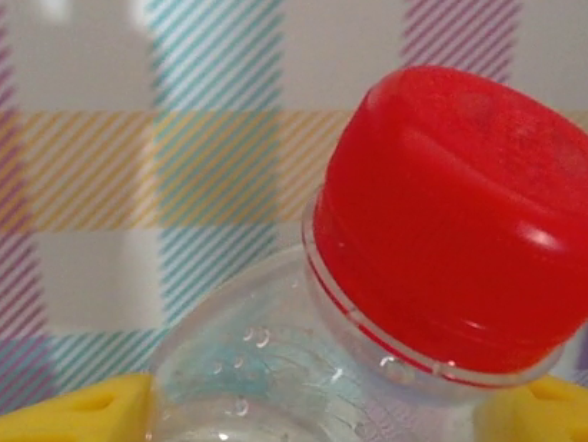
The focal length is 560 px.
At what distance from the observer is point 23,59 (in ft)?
1.16

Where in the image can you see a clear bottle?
(286, 414)

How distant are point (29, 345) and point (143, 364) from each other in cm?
8.7

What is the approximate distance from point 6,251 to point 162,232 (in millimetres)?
109

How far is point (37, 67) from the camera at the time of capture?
356mm

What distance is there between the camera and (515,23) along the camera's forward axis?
396 mm

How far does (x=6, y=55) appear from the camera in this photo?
1.146 ft

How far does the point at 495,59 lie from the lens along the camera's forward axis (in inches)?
15.95

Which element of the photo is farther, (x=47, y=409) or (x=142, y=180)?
(x=142, y=180)

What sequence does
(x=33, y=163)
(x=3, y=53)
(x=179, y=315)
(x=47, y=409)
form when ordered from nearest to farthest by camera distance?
(x=47, y=409) → (x=3, y=53) → (x=33, y=163) → (x=179, y=315)

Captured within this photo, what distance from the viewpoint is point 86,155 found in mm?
384

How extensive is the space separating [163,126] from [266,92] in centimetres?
7.5

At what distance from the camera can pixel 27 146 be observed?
375 mm

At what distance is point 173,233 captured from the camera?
1.375ft

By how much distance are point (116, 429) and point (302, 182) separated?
350 millimetres

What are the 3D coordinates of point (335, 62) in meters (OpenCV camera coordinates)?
(0.029, -0.111, 0.386)

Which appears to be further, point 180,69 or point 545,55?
point 545,55

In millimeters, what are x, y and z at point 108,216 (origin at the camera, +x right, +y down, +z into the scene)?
(-133, -3, 405)

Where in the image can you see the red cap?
[478, 222]
